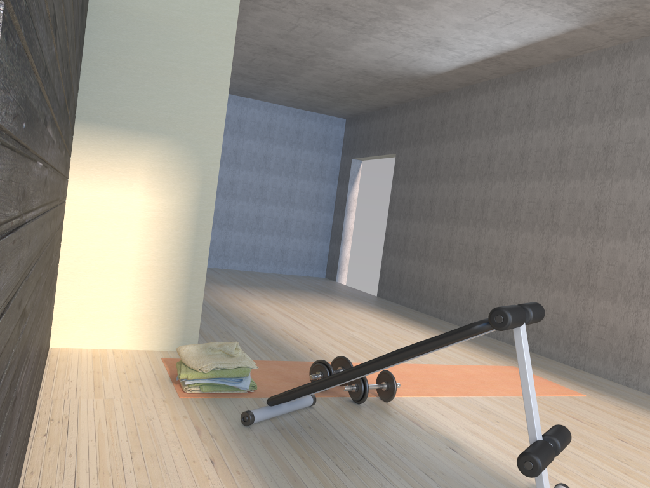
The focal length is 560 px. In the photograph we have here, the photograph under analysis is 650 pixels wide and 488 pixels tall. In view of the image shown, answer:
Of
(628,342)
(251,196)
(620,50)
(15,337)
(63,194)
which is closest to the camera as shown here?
(15,337)

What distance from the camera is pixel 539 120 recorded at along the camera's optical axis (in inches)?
217

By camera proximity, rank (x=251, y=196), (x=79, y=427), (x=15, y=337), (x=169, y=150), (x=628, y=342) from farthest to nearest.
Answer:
(x=251, y=196) > (x=628, y=342) > (x=169, y=150) > (x=79, y=427) > (x=15, y=337)

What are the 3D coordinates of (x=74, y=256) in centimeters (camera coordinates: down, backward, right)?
(7, -338, -150)

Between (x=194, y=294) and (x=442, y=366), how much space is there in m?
1.90

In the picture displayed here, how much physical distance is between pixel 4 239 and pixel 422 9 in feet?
14.5

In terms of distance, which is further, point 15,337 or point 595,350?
point 595,350

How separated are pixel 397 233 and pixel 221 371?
515 cm

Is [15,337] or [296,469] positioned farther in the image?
[296,469]

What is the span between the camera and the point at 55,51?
130 cm

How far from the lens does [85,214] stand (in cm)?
338

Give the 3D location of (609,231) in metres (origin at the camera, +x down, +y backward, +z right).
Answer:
(-0.10, -4.65, 2.35)

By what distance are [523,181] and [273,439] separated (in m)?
4.15

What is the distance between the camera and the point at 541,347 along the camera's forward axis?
5.18 meters

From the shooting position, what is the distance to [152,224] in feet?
11.6

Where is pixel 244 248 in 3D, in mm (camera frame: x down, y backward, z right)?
(78, -9202, -1323)

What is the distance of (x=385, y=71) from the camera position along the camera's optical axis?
6476 millimetres

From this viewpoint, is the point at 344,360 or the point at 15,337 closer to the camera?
the point at 15,337

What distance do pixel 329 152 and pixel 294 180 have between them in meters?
0.79

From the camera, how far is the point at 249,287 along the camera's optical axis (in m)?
7.24

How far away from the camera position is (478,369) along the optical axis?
14.0ft

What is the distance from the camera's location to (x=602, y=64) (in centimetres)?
489

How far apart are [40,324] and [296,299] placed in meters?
4.76
